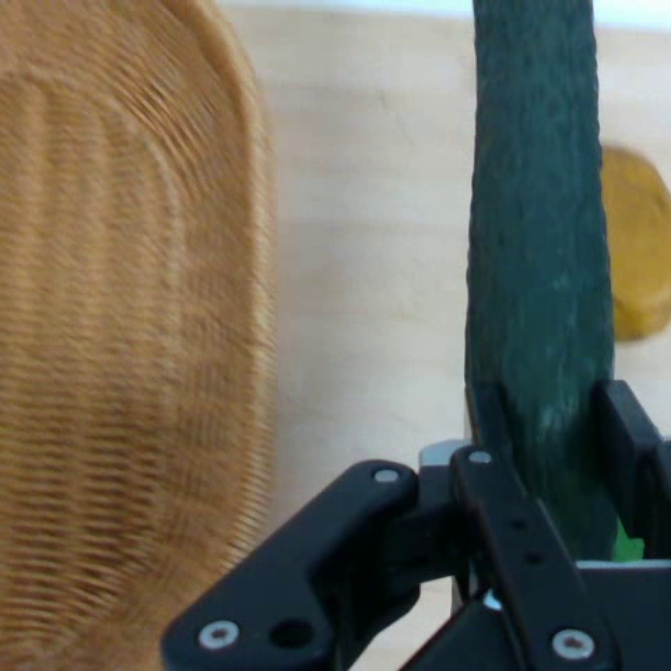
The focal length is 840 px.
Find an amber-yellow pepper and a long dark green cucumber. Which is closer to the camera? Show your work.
Amber-yellow pepper: pixel (646, 245), depth ~ 35.5 cm
Long dark green cucumber: pixel (543, 250), depth ~ 19.2 cm
Compare the depths: 19.2 < 35.5
Closer: long dark green cucumber
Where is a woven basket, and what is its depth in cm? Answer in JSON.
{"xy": [91, 348], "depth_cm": 37.0}
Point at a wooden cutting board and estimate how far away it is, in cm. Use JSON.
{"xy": [371, 208], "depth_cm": 39.9}
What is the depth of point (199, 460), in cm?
35.6
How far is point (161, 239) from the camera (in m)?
0.386
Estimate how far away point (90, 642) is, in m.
0.335
